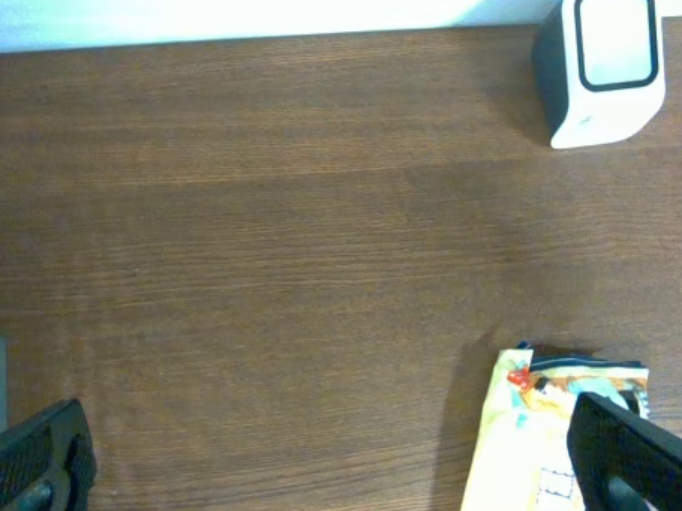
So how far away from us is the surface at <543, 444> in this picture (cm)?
38.7cm

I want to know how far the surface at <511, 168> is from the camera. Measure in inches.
18.1in

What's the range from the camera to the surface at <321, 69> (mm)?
473mm

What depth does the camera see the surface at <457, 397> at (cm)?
41.0cm

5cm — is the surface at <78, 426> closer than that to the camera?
no

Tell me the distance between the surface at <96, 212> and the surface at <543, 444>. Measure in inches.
16.8in

